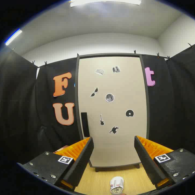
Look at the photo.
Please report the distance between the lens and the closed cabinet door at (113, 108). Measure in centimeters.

Somewhere near 41.0 cm.

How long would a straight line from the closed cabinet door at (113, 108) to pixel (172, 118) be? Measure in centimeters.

93.2 cm or so.

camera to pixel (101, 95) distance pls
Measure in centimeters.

Looks like 42.1 cm.

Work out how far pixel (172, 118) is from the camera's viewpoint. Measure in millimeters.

The depth is 774 mm.

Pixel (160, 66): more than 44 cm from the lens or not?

yes

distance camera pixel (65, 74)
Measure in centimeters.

I'd estimate 101.3 cm.

